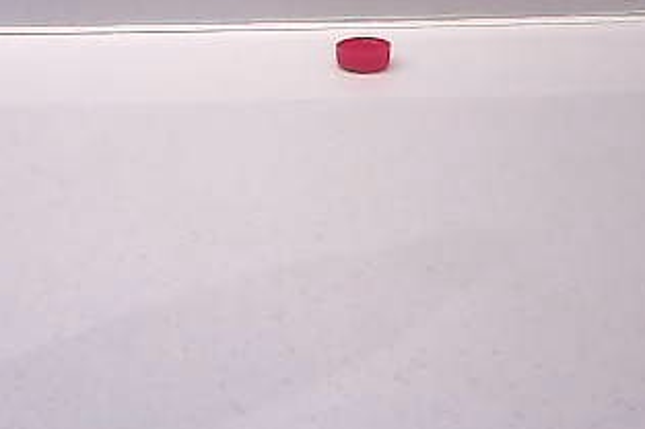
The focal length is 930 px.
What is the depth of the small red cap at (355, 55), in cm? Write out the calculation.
Real size ≈ 3.2 cm
Endpoints: (336, 55), (390, 55)
Size in pixels = 390 − 336 = 54 px
Depth = focal length × real size / size in pixels = 930 × 3.2 / 54 = 55.1 cm
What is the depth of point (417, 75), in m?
0.546
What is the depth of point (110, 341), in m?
0.321
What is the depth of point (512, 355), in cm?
30.8
